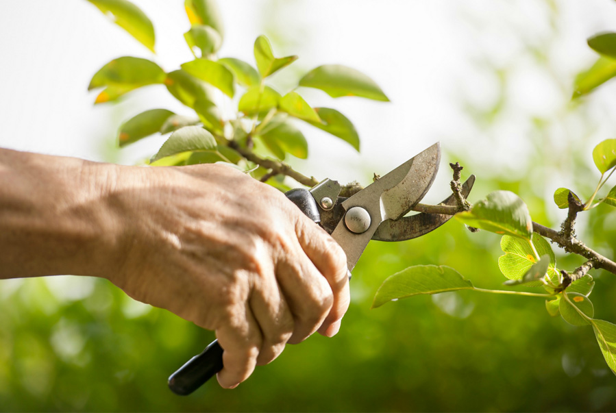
> how far the curved metal blade at 388,198 from the pruning shears at 349,231
Best guess: 29 mm.
> I'd like the distance from the camera to the pruning shears at 349,231.
The pruning shears at 349,231 sits about 340 mm away.
> Order the spot at pixel 135,129 and the green leaf at 420,283 by distance to the camera: which is closest?
Pretty sure it's the green leaf at 420,283.
> Find how much deeper the curved metal blade at 388,198 is than the spot at pixel 157,274 in this image.
It's 68 mm deeper.
> Range to the spot at pixel 198,188?
The camera is 281 mm from the spot at pixel 198,188.
> How far does the spot at pixel 51,175 lie from the point of view of this shot?
269 mm or so.
